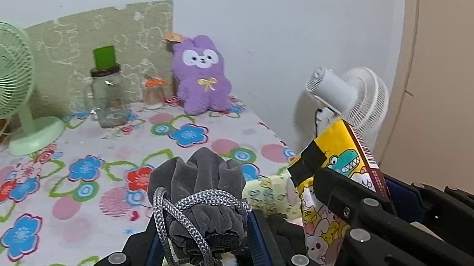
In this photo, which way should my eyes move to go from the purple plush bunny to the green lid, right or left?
left

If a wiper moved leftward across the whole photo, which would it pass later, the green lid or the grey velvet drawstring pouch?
the green lid

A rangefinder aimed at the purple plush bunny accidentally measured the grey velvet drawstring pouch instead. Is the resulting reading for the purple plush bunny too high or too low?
too low

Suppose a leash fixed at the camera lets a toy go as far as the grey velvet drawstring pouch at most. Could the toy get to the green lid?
no

